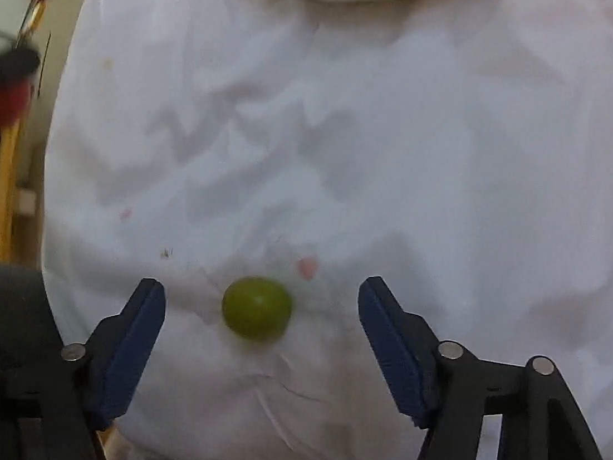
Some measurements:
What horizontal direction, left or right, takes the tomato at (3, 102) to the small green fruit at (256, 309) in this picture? Right.
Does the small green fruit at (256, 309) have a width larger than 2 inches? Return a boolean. False
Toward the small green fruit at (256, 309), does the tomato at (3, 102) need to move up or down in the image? Down.
